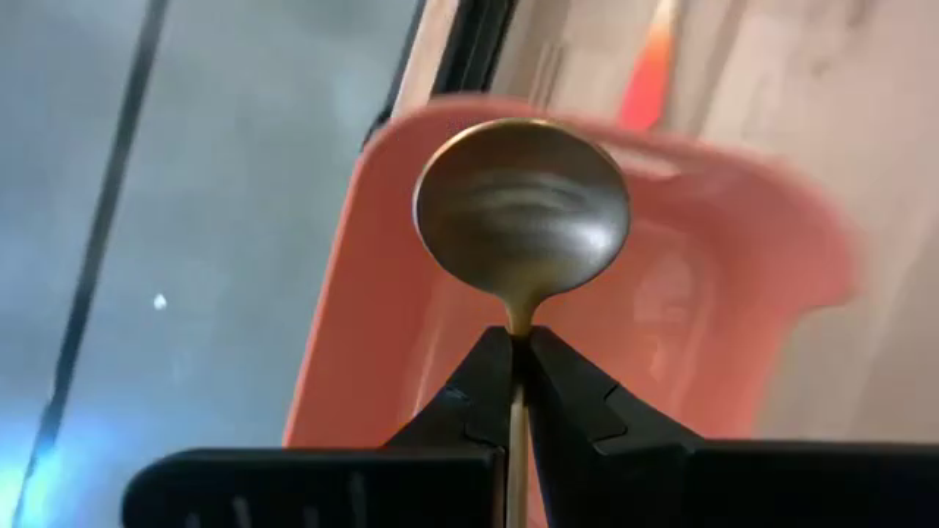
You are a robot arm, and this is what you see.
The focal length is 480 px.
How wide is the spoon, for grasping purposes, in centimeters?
3.9
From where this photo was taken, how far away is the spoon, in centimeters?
9.3
